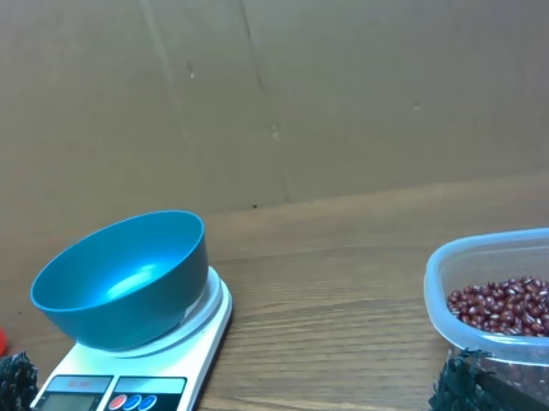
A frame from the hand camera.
1. Is the claim 'the white scale near (112, 405) is not on the left side of the photo' correct?
no
2. To bring the white scale near (112, 405) to the middle of the view, should the viewport pan right or left?
left
